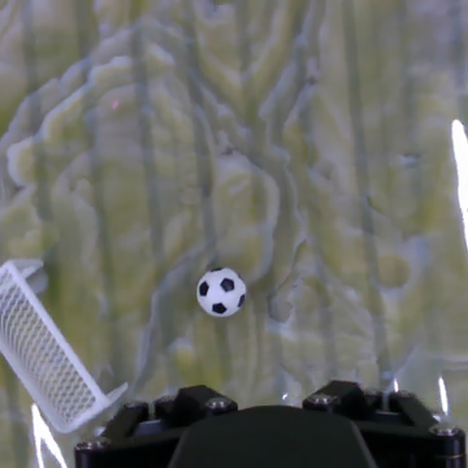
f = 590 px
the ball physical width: 3.4 cm
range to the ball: 41.1 cm
